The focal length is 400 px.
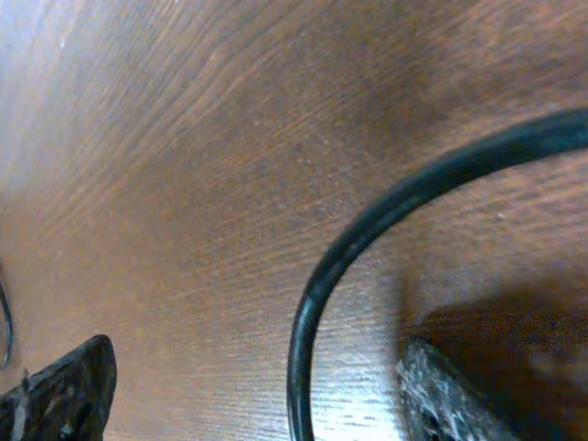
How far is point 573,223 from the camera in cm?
7.6

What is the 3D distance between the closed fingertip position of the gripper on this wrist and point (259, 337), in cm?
4.7

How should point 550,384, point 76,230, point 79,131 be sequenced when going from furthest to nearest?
point 76,230 > point 79,131 > point 550,384

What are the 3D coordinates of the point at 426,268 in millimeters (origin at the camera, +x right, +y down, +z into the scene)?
(31, 11, 96)

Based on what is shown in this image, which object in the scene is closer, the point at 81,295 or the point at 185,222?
the point at 185,222

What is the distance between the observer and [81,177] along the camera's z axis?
0.24 meters

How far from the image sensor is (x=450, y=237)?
0.301ft

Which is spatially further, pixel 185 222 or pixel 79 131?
pixel 79 131

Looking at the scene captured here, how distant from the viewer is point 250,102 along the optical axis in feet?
0.42

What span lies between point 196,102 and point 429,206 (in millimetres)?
98

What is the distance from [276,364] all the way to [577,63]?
0.11 m

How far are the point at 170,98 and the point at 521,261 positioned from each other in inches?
5.42

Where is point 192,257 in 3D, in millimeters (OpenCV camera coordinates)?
(-43, 16, 164)

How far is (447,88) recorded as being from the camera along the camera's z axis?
0.09 meters

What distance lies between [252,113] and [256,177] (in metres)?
0.02

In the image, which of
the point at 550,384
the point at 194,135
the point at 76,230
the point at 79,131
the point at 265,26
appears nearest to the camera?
the point at 550,384

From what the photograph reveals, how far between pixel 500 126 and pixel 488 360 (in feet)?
0.16

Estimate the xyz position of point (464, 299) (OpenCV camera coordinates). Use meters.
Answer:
(0.037, 0.017, 0.091)

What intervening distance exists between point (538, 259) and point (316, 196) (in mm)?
56

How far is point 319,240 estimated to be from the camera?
11.7cm

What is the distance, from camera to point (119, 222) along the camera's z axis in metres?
0.21

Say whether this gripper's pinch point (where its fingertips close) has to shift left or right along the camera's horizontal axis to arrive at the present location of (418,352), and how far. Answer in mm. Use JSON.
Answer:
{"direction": "right", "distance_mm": 35}

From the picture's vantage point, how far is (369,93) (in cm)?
10.1

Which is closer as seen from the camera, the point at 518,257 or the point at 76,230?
the point at 518,257

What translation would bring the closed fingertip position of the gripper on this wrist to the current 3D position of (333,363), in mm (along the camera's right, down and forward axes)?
(20, 8, 24)

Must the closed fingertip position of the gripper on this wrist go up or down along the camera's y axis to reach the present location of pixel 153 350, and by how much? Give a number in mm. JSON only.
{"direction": "down", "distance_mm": 33}

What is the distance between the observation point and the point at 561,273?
0.08m
